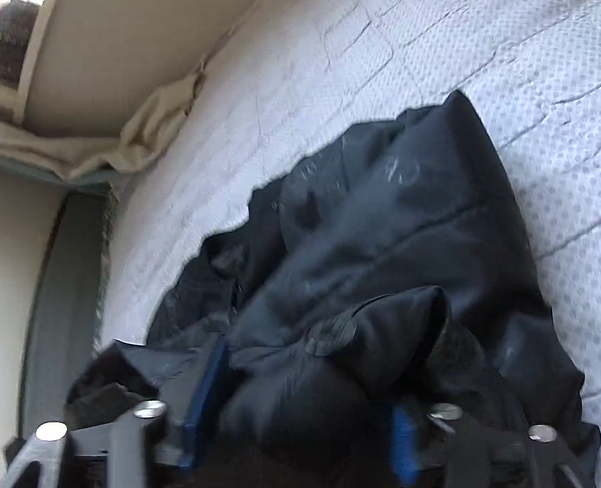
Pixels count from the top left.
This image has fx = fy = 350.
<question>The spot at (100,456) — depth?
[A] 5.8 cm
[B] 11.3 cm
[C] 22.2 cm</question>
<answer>A</answer>
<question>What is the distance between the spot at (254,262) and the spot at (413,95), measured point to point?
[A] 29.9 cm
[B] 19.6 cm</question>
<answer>B</answer>
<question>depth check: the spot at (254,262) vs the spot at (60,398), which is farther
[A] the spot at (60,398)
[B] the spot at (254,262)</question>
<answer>A</answer>
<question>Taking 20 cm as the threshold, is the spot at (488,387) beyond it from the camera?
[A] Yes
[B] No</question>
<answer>B</answer>
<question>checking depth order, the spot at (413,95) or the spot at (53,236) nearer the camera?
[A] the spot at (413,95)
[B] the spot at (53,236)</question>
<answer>A</answer>
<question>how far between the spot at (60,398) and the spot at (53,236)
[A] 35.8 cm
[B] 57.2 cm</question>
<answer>B</answer>
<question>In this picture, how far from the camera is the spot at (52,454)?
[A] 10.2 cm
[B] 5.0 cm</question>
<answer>B</answer>
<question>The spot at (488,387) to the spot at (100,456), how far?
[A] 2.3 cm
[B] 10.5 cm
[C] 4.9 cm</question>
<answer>B</answer>
